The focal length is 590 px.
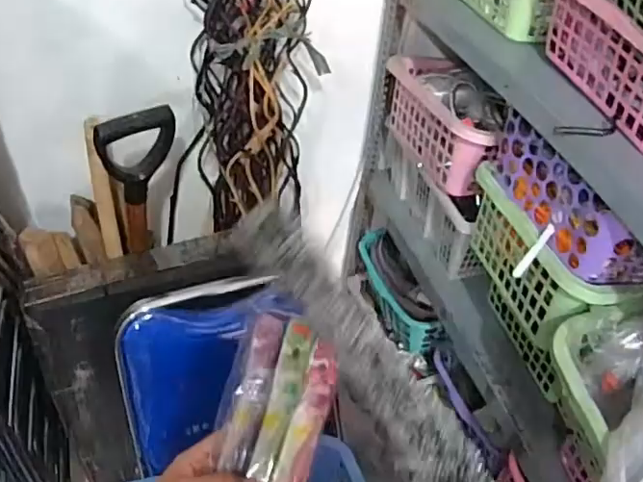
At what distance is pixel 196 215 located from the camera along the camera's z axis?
47.05 inches

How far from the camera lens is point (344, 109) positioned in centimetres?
122.6

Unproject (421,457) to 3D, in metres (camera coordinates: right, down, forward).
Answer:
(0.087, 0.184, 0.475)

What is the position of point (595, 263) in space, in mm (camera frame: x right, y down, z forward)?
(342, 23, 679)

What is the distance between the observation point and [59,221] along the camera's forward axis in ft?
3.923

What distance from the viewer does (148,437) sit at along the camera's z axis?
876mm

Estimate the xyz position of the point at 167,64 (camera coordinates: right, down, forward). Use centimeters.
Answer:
(-27.0, -31.7, 99.4)

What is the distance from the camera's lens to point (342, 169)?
1324mm

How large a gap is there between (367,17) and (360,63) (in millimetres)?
104

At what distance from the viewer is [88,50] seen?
948 millimetres

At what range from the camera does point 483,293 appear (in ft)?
3.407

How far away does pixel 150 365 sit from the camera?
0.847 metres

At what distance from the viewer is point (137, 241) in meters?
1.030

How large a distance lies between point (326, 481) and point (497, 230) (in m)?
0.539
